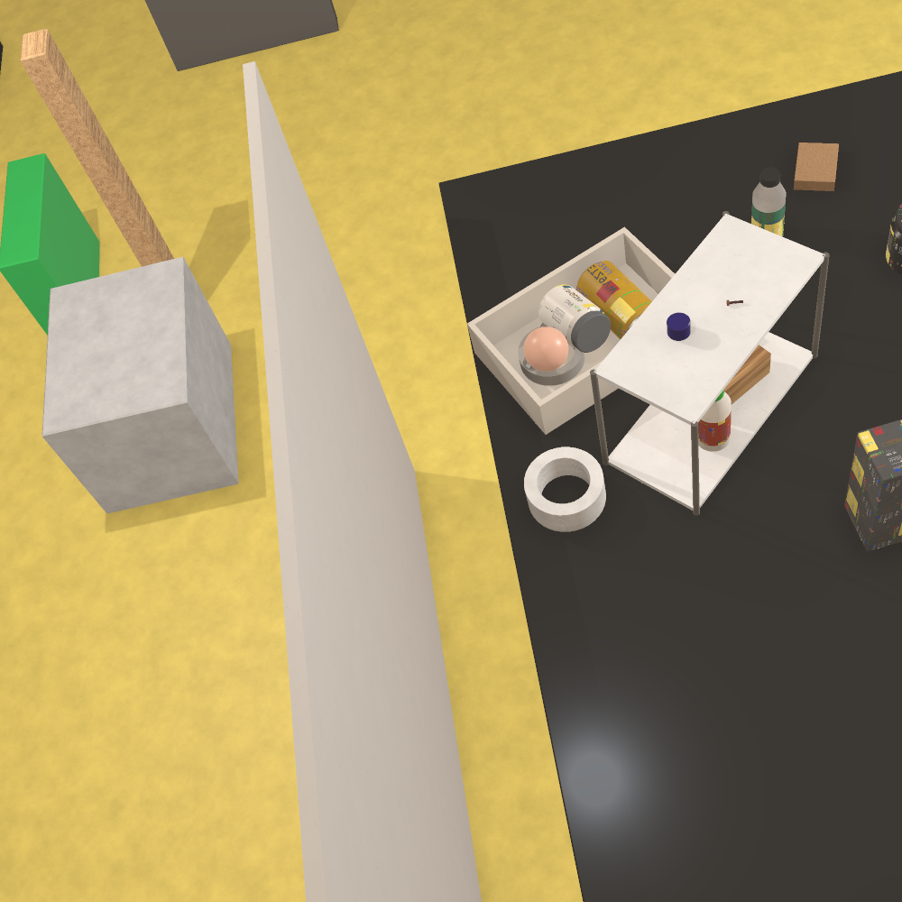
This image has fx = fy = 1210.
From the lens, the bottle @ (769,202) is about one hundred eighty-five centimetres away.
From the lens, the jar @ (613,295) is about one hundred eighty-four centimetres away.
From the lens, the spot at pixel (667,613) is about one hundred sixty-three centimetres away.
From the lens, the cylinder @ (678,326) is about one hundred fifty-seven centimetres away.
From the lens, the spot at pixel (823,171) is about one hundred ninety-seven centimetres away.
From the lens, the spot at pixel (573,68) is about three hundred fifty-nine centimetres away.
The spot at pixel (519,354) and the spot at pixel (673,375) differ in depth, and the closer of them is the spot at pixel (673,375).
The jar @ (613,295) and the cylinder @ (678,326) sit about twenty-eight centimetres from each other.
